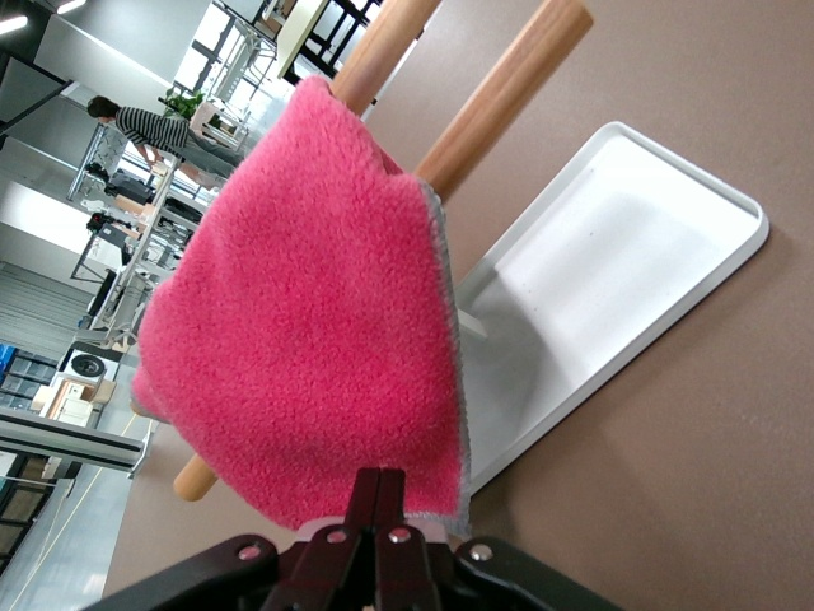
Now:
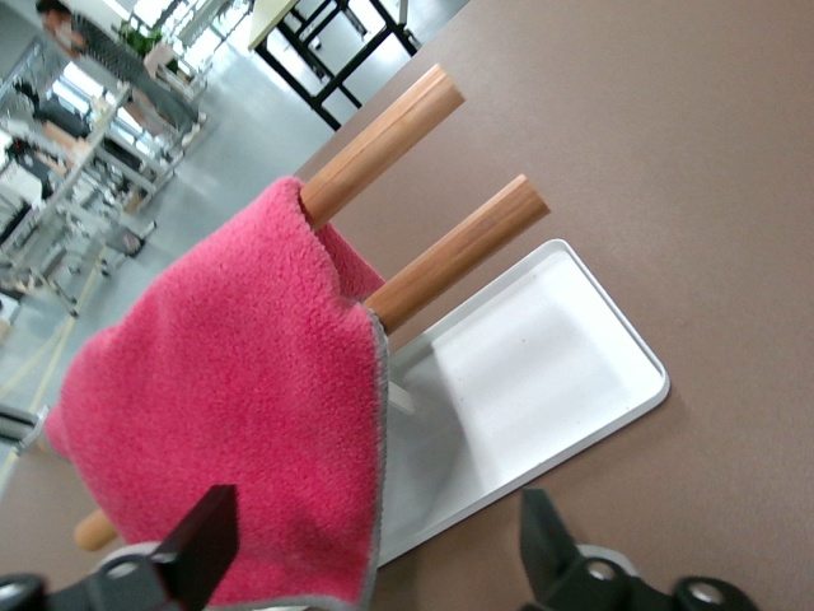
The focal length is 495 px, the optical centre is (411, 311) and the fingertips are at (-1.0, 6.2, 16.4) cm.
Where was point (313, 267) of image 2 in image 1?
[350, 135]
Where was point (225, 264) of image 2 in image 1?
[266, 166]
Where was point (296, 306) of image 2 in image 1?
[339, 177]
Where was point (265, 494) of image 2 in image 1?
[342, 399]
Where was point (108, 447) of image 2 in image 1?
[186, 378]
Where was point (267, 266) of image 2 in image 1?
[305, 150]
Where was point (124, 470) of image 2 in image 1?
[203, 398]
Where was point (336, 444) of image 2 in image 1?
[404, 325]
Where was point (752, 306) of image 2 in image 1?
out of view
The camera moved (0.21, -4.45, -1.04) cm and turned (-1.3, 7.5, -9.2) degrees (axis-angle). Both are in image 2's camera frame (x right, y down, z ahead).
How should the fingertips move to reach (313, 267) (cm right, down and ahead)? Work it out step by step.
In image 1: (350, 135)
Lens distortion: small
Corrected for the turn = (350, 135) rotated by (1.3, -7.5, 9.2) degrees = (313, 105)
Shift in y = 105 - 267 = -162 px
Pixels from centre = 105 - 311 = -206 px
Depth = (focal length × move down - pixels from centre × move ahead) / shift = (495 × (-4.45) - (-206) × (-1.04)) / (-162) = (-2202.75 - 214.24) / (-162) = -2416.99 / (-162) = 14.9 cm
Right of the camera = (x - centre x) × depth / focal length = (313 - 411) × 14.9 / 495 = -2.9 cm
Down from the camera = (y - centre y) × depth / focal length = (267 - 311) × 14.9 / 495 = -1.3 cm
From the fingertips = (right, down, depth) - fingertips = (-2.9, -1.3, 14.9) - (-1.0, 6.2, 16.4) = (-1.9, -7.5, -1.5) cm
Between the fingers? no
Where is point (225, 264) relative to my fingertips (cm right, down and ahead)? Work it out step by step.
In image 1: (266, 166)
Lens distortion: small
Corrected for the turn = (266, 166) rotated by (1.3, -7.5, 9.2) degrees = (219, 119)
Shift in y = 119 - 264 = -145 px
Pixels from centre = 119 - 311 = -192 px
Depth = (focal length × move down - pixels from centre × move ahead) / shift = (495 × (-4.45) - (-192) × (-1.04)) / (-145) = (-2202.75 - 199.68) / (-145) = -2402.43 / (-145) = 16.6 cm
Right of the camera = (x - centre x) × depth / focal length = (225 - 411) × 16.6 / 495 = -6.2 cm
Down from the camera = (y - centre y) × depth / focal length = (264 - 311) × 16.6 / 495 = -1.6 cm
From the fingertips = (right, down, depth) - fingertips = (-6.2, -1.6, 16.6) - (-1.0, 6.2, 16.4) = (-5.2, -7.8, 0.2) cm
Between the fingers? no
